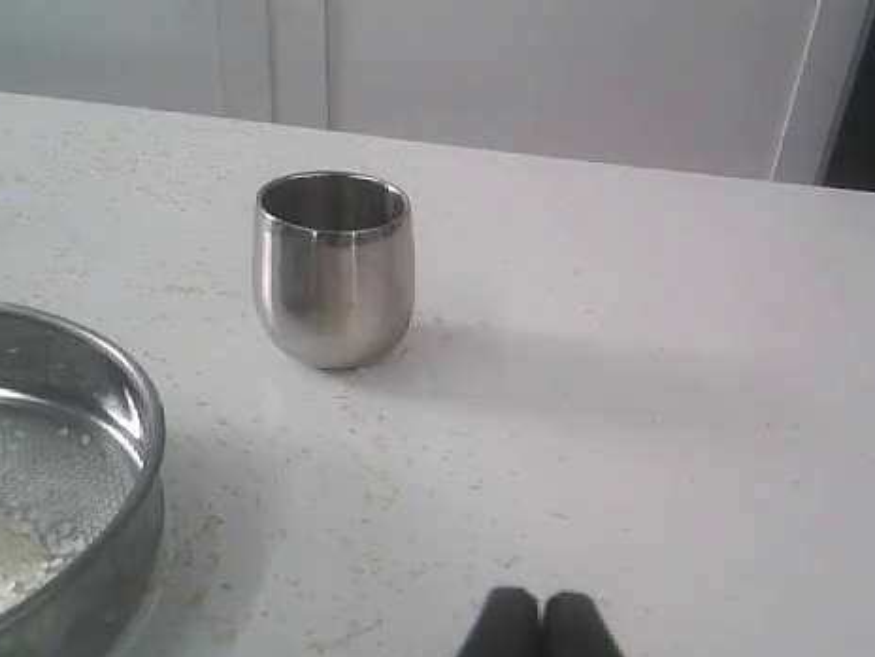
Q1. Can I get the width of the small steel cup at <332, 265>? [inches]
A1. ~2.8 in

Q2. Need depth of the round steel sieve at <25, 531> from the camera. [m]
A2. ~0.344 m

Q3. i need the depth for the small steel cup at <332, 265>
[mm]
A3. ~410 mm

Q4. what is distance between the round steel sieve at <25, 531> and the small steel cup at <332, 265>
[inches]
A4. ~6.3 in

